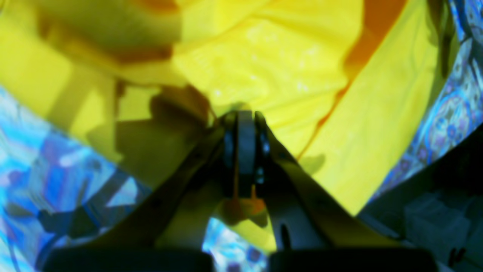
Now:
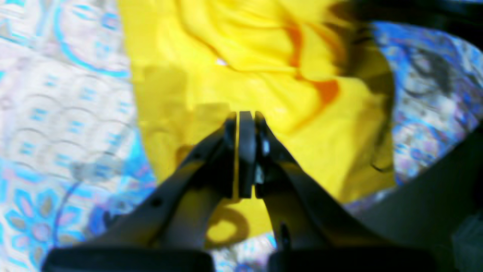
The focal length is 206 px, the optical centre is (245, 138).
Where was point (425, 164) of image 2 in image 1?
[455, 144]
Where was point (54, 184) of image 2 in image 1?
out of view
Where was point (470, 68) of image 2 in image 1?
out of view
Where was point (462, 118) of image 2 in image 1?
out of view
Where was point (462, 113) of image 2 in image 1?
out of view
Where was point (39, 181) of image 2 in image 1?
out of view
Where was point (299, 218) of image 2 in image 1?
on the gripper
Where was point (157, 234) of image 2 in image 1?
on the gripper
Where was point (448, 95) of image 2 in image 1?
out of view
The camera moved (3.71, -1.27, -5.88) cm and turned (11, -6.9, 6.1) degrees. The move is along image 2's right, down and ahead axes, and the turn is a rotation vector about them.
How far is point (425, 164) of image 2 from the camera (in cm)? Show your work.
Same point in image 1: (455, 144)
Lens distortion: small
Without the rotation = (455, 144) rotated by (-11, 6.9, -6.1) degrees = (518, 160)
Disparity in x = 518 - 425 = 93 px
Pixels from centre = 518 - 245 = 273 px
Depth = (focal length * move right - pixels from centre * move ahead) / disparity = (206 * 3.71 - 273 * (-5.88)) / 93 = (764.26 - (-1605.24)) / 93 = 2369.5 / 93 = 25.5 cm
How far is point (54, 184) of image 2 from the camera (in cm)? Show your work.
Same point in image 1: out of view, so can't triangulate
Depth: about 16.1 cm
